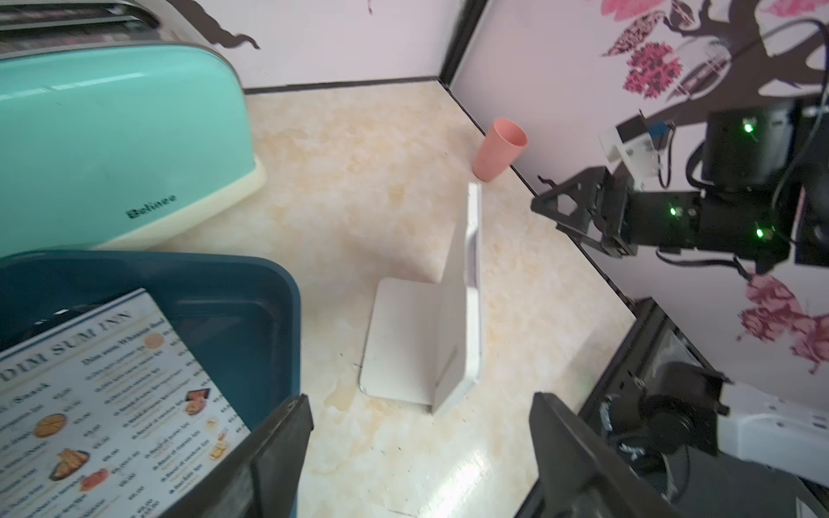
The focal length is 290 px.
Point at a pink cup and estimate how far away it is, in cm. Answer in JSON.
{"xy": [505, 143], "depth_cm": 53.7}
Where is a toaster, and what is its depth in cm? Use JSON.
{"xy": [128, 157], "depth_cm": 25.7}
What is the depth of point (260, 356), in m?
0.32
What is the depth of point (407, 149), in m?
0.59
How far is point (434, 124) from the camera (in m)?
0.66
